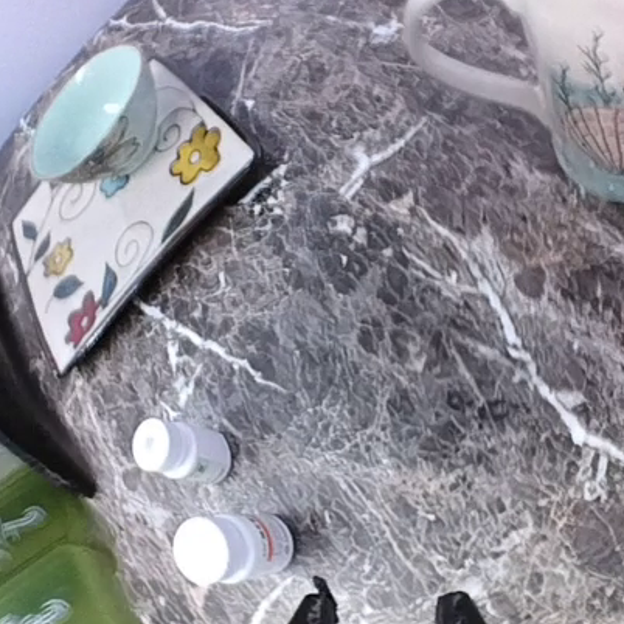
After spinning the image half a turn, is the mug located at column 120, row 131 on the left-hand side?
no

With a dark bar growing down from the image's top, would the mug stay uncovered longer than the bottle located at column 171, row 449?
no

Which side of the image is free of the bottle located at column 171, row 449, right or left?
right

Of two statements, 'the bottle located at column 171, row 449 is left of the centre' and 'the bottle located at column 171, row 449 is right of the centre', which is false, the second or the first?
the second

